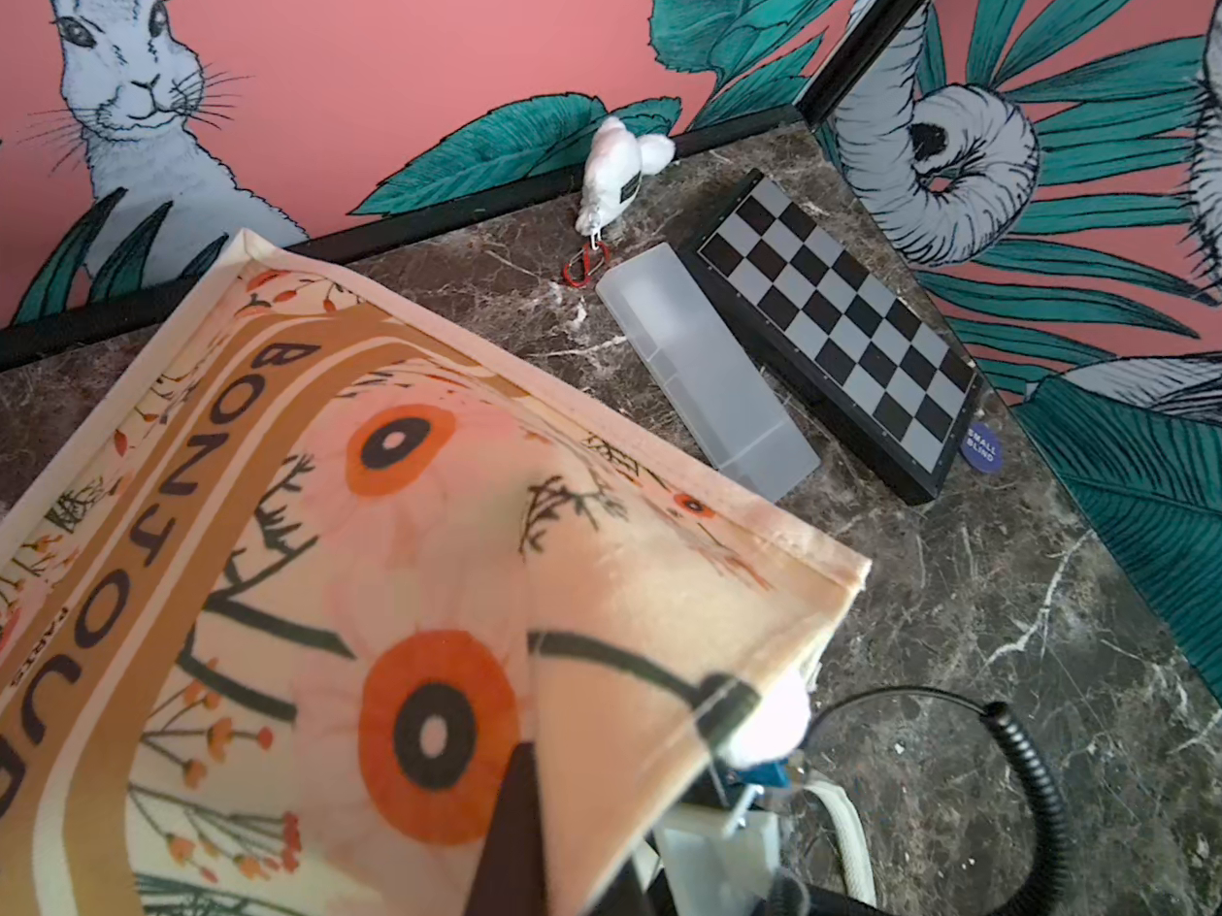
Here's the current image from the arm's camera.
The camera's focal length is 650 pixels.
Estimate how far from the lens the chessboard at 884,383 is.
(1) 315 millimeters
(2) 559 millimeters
(2) 559 millimeters
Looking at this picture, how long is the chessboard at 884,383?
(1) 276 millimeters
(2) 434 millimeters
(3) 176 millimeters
(1) 276 millimeters
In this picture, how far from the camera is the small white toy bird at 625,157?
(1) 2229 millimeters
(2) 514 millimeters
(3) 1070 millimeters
(2) 514 millimeters
